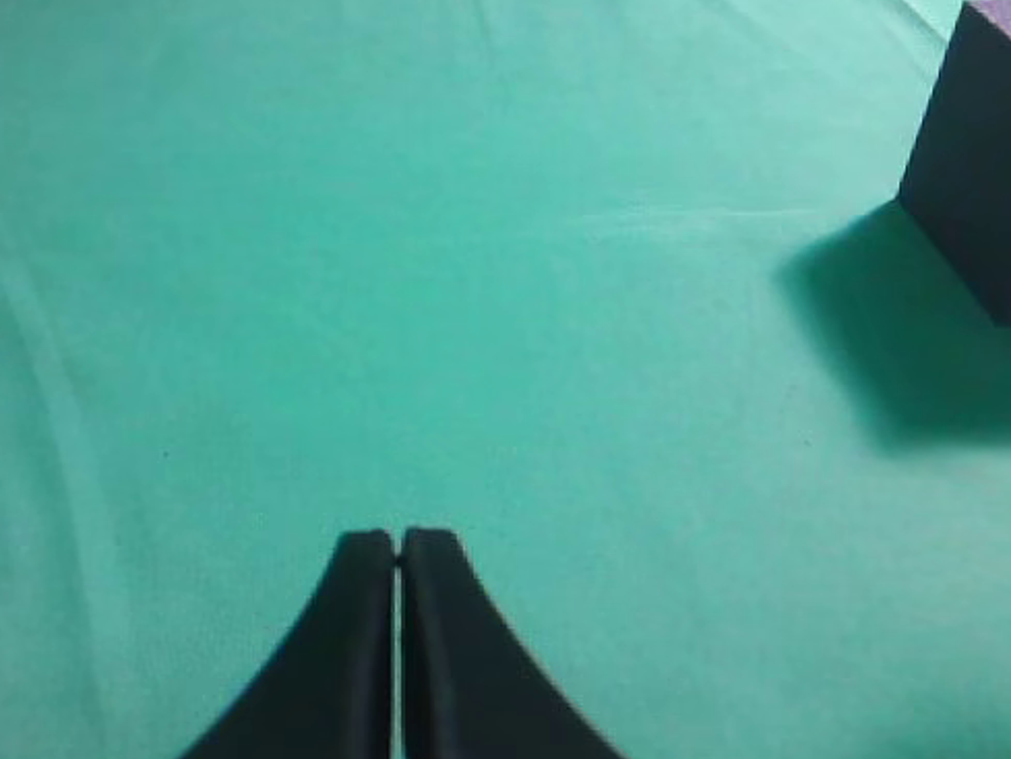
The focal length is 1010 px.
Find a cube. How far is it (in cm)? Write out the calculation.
Position in the image: (989, 164)
Edges: (970, 1), (970, 292)
Apparent size = 292 - 1 = 291 px
Physical size ~ 9.6 cm
Depth = focal length * physical size / apparent size = 1010 * 9.6 / 291 = 33.3 cm
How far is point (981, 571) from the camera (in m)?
0.261
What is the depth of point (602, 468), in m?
0.293
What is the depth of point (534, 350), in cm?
33.3
